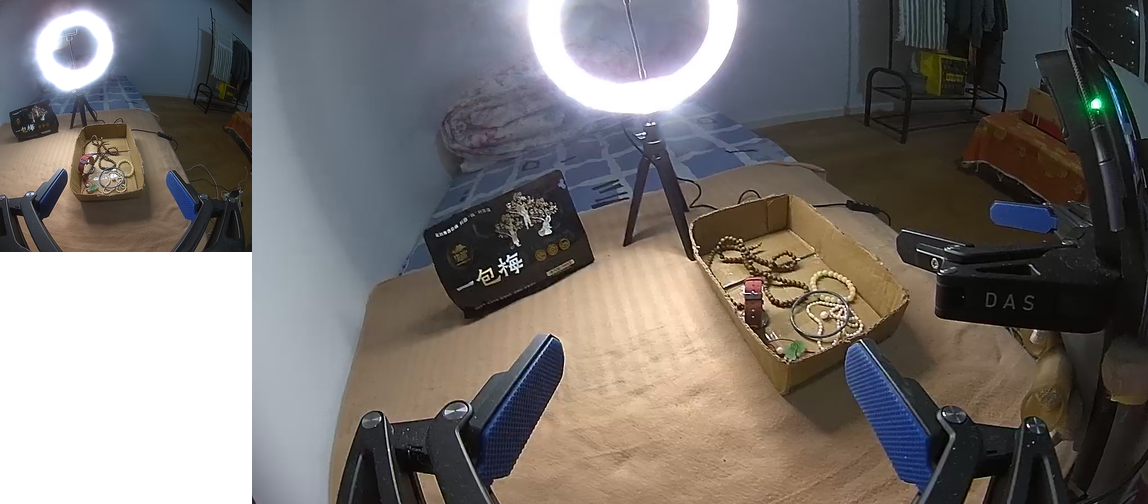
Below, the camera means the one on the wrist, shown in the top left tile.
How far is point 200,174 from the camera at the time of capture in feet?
2.215

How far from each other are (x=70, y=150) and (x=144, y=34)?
1.717 meters

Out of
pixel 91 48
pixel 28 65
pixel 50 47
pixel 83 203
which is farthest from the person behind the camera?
pixel 91 48

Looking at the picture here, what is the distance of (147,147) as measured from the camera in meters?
0.432

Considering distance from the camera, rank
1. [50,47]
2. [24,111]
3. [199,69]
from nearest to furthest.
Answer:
[50,47] < [24,111] < [199,69]

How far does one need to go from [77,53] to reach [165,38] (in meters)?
1.267

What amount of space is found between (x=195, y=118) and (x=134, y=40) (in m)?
1.316

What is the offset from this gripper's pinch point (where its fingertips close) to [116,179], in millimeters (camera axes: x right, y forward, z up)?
(-13, 178, -100)

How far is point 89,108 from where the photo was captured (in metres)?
0.491

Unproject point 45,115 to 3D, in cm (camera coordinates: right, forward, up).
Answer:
(-34.9, 43.0, 5.2)

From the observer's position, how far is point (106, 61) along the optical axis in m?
0.337

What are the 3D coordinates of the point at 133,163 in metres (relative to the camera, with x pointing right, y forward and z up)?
(0.025, 0.351, -0.115)

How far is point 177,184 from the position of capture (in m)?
0.086

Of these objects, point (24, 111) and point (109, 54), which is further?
point (24, 111)

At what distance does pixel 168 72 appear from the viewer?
65.43 inches

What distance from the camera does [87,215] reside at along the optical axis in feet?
0.722

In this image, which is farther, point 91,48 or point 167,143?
point 91,48

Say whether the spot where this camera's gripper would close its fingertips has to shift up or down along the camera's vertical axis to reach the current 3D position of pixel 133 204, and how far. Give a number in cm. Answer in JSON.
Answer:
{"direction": "down", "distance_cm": 15.3}

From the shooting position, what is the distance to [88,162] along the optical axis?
0.308 metres

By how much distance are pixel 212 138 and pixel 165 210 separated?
1.151m

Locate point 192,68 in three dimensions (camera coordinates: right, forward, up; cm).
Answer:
(113.3, 161.5, 97.2)

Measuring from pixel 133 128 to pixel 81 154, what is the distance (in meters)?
0.251

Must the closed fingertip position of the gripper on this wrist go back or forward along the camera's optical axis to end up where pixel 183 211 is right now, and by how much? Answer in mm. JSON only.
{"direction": "back", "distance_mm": 58}

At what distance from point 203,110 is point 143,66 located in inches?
44.47

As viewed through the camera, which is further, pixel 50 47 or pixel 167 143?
pixel 167 143

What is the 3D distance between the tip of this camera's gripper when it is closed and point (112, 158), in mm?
257

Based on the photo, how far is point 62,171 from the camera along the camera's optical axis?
9.5 cm
